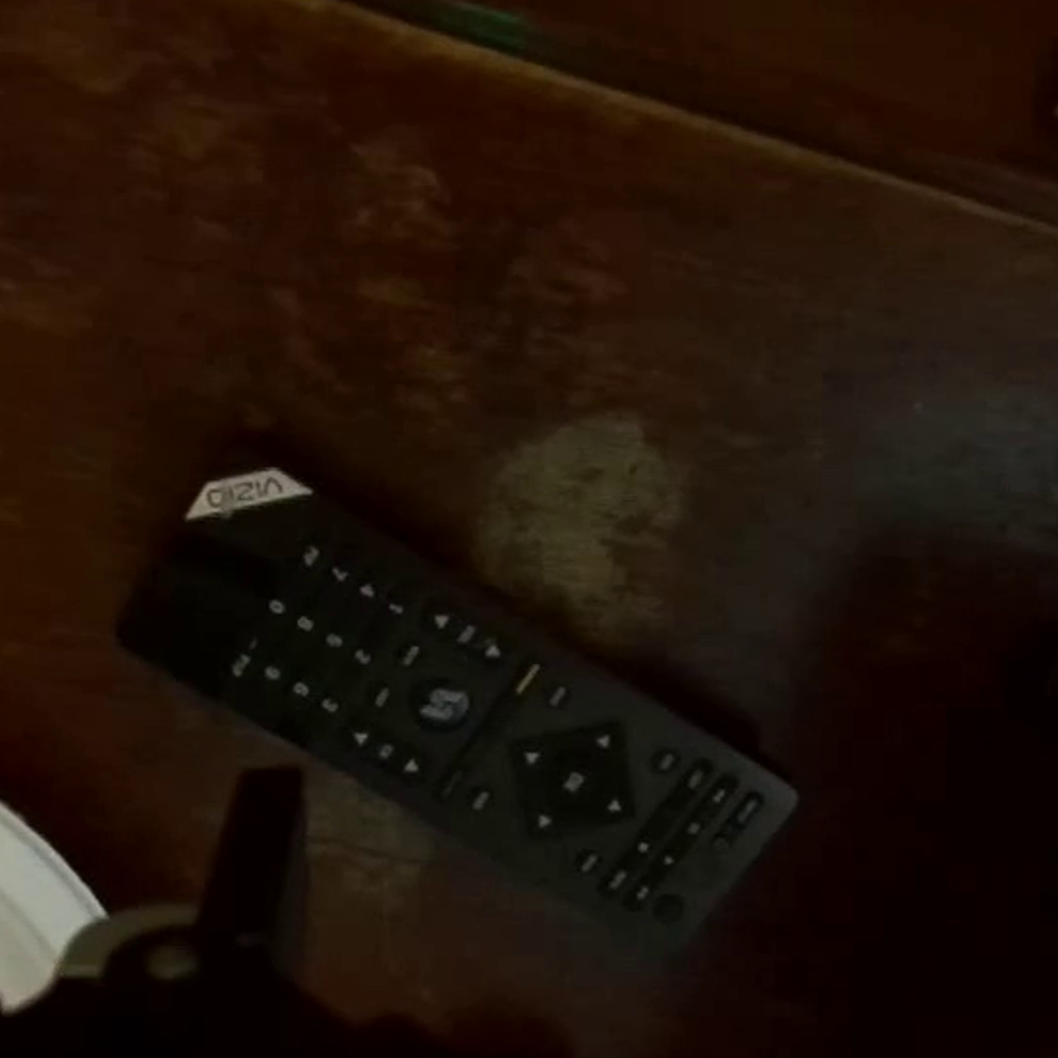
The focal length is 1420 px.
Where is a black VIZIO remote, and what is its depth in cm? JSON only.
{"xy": [296, 614], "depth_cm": 31.9}
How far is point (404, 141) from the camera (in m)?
0.310
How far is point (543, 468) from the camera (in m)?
0.336
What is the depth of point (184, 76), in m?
0.304
